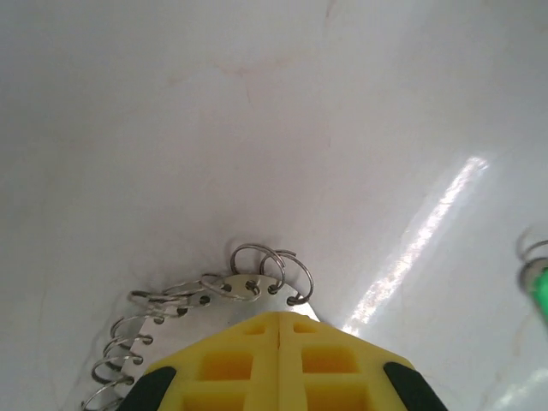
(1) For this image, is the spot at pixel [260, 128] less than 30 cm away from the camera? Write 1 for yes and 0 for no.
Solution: 1
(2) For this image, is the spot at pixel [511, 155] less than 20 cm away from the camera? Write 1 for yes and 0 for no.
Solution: 1
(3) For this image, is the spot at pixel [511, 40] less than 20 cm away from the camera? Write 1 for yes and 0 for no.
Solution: 1
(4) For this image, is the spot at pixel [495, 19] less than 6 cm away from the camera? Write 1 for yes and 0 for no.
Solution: 0
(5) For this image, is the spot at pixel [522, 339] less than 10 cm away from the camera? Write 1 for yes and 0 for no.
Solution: 0
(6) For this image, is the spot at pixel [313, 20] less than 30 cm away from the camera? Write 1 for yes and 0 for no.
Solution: 1
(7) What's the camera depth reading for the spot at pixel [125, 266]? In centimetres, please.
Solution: 13.7
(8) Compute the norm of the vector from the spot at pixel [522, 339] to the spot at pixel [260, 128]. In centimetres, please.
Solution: 14.2
